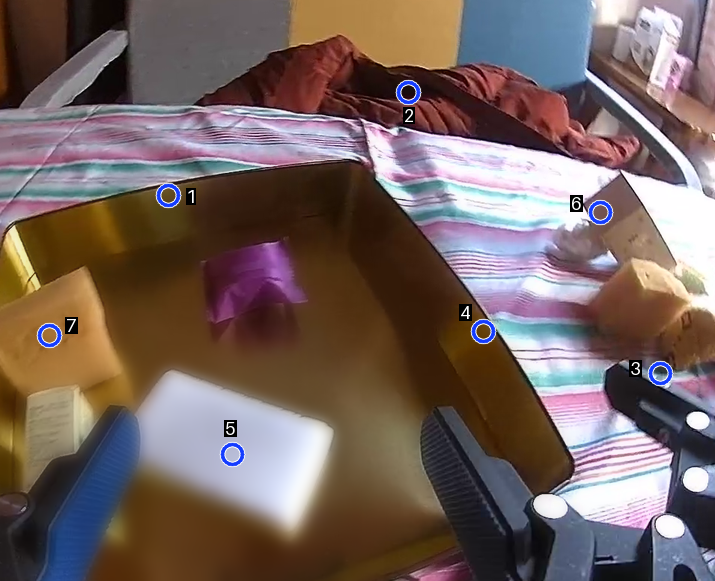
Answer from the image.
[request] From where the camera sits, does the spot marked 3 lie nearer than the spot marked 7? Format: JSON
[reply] {"value": false}
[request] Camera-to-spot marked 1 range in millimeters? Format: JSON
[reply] {"value_mm": 310}
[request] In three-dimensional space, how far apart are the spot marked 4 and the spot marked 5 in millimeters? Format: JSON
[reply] {"value_mm": 150}
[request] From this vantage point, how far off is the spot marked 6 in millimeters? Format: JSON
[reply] {"value_mm": 368}
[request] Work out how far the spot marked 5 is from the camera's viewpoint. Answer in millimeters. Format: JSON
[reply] {"value_mm": 204}
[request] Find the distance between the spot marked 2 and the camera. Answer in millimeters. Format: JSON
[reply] {"value_mm": 640}
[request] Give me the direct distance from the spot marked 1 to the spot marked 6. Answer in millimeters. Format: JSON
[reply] {"value_mm": 361}
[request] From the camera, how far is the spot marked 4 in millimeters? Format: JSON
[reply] {"value_mm": 255}
